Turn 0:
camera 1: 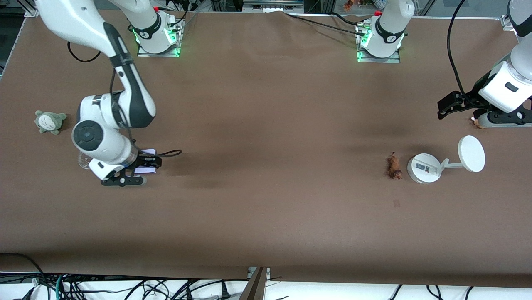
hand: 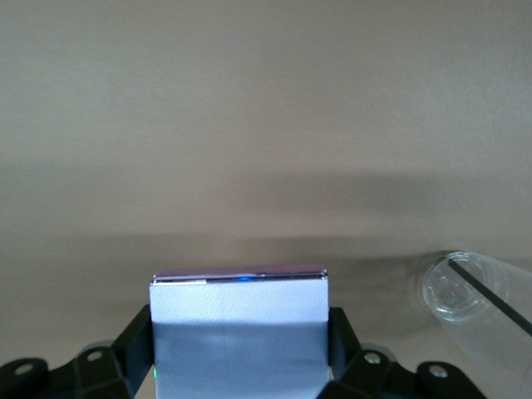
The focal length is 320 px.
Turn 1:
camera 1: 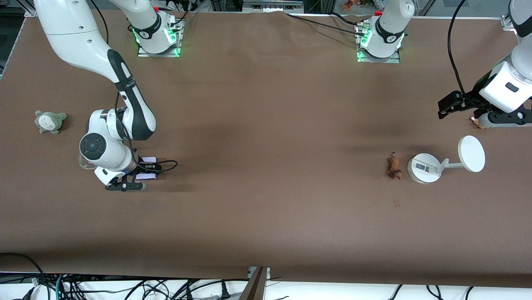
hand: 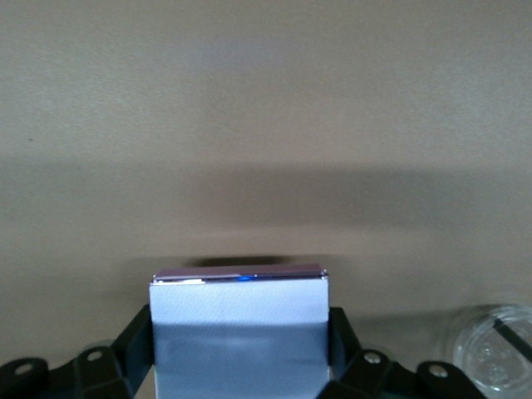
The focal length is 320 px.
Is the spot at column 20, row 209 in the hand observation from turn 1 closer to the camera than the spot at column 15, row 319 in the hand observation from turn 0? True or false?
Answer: True
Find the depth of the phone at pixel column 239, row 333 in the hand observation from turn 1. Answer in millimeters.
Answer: 130 millimetres
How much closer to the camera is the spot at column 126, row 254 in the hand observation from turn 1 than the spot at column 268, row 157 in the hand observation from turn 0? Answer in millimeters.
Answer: 80 millimetres
